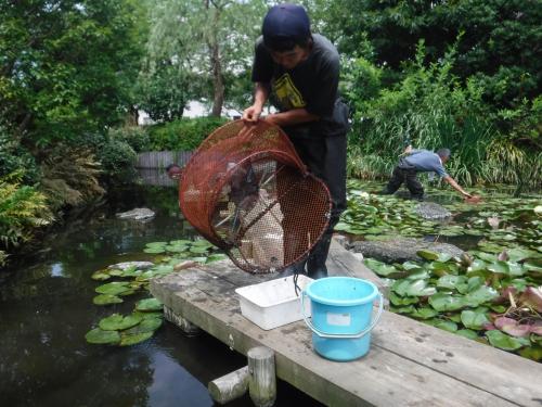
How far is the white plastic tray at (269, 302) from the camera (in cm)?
217.7
